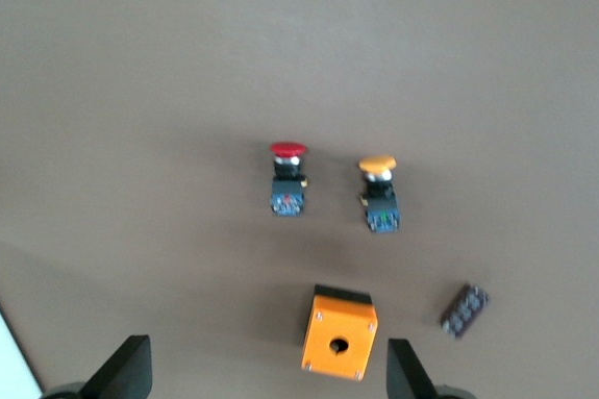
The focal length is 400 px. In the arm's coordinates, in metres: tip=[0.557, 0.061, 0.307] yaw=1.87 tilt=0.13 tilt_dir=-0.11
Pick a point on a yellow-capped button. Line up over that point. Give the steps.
Yellow-capped button: pixel (374, 166)
Where the gripper would land: (300, 194)
Gap right in the image ≈ 0.080 m
Gap up in the image ≈ 0.031 m
Image right, in the arm's axes = (cos(yaw), sin(yaw)) = (cos(1.87), sin(1.87)) = (-0.295, 0.956)
Image up, in the arm's axes = (-sin(yaw), cos(yaw)) = (-0.956, -0.295)
Move = gap right × image right + gap up × image up = 0.080 × (-0.295, 0.956) + 0.031 × (-0.956, -0.295) = (-0.053, 0.067) m
Target = tip + move = (0.557, 0.061) + (-0.053, 0.067) = (0.504, 0.128) m
Length of the move = √((-0.053)² + 0.067²) = 0.085 m
Lined up before the move (within 0.02 m)? 0.085 ≥ 0.02, so no
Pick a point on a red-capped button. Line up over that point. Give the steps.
Red-capped button: pixel (283, 150)
Where the gripper would land: (300, 194)
Gap right in the image ≈ -0.016 m
Gap up in the image ≈ 0.049 m
Image right, in the arm's axes = (cos(yaw), sin(yaw)) = (cos(1.87), sin(1.87)) = (-0.295, 0.956)
Image up, in the arm's axes = (-sin(yaw), cos(yaw)) = (-0.956, -0.295)
Move = gap right × image right + gap up × image up = -0.016 × (-0.295, 0.956) + 0.049 × (-0.956, -0.295) = (-0.042, -0.030) m
Target = tip + move = (0.557, 0.061) + (-0.042, -0.030) = (0.515, 0.031) m
Length of the move = √((-0.042)² + (-0.030)²) = 0.052 m
Lined up before the move (within 0.02 m)? 0.052 ≥ 0.02, so no
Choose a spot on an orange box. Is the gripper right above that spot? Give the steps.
Orange box: pixel (344, 320)
Where the gripper would land: (300, 194)
Gap right in the image ≈ 0.047 m
Gap up in the image ≈ -0.136 m
Image right, in the arm's axes = (cos(yaw), sin(yaw)) = (cos(1.87), sin(1.87)) = (-0.295, 0.956)
Image up, in the arm's axes = (-sin(yaw), cos(yaw)) = (-0.956, -0.295)
Move = gap right × image right + gap up × image up = 0.047 × (-0.295, 0.956) + (-0.136) × (-0.956, -0.295) = (0.116, 0.085) m
Target = tip + move = (0.557, 0.061) + (0.116, 0.085) = (0.673, 0.146) m
Length of the move = √(0.116² + 0.085²) = 0.144 m
Lined up (within 0.02 m)? 0.144 ≥ 0.02, so no
